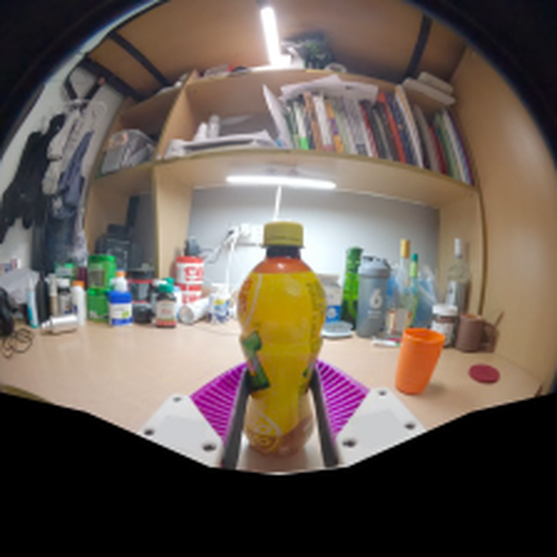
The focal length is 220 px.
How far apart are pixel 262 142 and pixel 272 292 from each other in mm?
457

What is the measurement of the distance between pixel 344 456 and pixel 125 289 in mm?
629

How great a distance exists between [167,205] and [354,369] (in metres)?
0.70

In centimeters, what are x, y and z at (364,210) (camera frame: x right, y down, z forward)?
(33.8, -26.9, 79.6)

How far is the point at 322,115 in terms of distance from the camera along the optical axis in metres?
0.47

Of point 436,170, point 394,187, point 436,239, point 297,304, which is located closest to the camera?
point 297,304

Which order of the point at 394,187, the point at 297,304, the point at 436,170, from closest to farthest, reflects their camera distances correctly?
1. the point at 297,304
2. the point at 436,170
3. the point at 394,187

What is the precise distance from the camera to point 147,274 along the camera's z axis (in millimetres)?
563

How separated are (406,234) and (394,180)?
1.077 feet

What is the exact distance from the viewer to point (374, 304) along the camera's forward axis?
543mm

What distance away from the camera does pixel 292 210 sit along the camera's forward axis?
0.84m

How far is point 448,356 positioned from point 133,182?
1.15m

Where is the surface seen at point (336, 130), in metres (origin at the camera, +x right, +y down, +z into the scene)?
(0.161, -0.413, 0.493)

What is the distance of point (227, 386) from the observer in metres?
0.11

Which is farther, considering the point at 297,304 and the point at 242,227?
the point at 242,227

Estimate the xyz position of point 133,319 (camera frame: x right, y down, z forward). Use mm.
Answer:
(-392, 113, 475)

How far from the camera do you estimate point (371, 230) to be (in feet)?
2.62

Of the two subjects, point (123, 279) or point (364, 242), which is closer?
point (123, 279)

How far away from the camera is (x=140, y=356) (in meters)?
0.31

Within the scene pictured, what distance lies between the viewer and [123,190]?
688mm

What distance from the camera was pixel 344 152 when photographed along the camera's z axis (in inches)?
19.58

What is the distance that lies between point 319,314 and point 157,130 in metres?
1.17

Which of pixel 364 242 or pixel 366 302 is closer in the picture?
pixel 366 302
